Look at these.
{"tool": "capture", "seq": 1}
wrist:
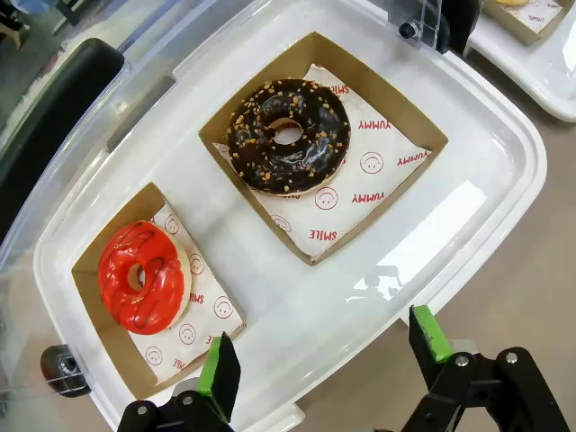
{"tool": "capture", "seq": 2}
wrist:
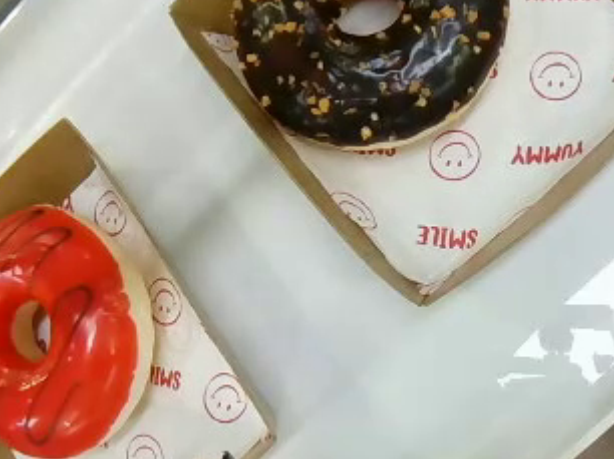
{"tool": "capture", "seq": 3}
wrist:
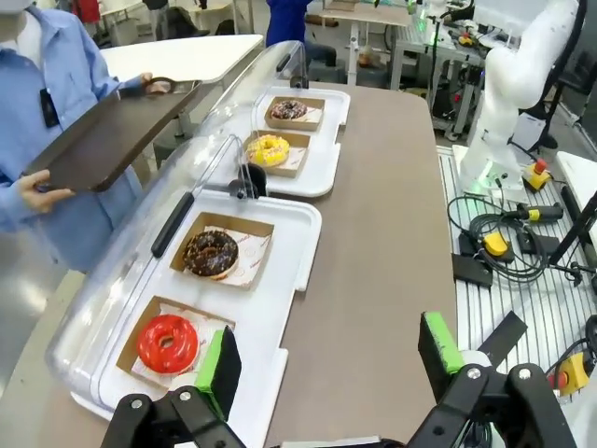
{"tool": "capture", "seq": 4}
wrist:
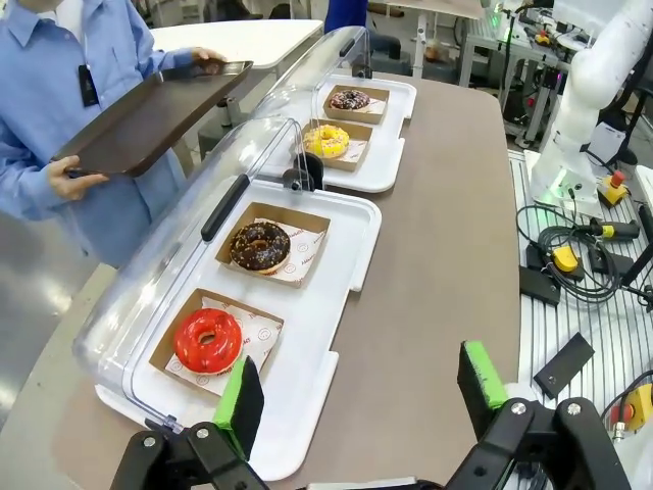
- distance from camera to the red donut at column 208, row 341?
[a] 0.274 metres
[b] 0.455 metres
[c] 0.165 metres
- [b] 0.455 metres
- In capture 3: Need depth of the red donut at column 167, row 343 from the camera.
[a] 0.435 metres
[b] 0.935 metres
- [a] 0.435 metres
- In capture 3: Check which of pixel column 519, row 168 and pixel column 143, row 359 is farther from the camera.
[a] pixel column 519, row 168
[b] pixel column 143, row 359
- [a] pixel column 519, row 168
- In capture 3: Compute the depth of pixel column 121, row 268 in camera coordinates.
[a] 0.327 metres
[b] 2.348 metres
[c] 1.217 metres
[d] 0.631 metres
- [a] 0.327 metres
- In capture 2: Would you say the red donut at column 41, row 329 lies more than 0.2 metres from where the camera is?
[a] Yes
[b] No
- [a] Yes
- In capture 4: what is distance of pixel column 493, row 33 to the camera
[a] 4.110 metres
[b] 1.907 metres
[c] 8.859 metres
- [b] 1.907 metres
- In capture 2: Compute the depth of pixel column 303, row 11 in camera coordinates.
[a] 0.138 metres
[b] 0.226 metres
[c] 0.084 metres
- [b] 0.226 metres
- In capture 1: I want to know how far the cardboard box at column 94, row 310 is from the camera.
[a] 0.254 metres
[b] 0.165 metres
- [a] 0.254 metres
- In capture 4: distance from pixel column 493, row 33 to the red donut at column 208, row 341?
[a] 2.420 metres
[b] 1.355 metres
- [a] 2.420 metres
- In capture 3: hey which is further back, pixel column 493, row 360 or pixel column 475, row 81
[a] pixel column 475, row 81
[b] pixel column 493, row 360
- [a] pixel column 475, row 81
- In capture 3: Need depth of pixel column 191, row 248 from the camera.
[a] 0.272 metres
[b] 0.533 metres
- [b] 0.533 metres
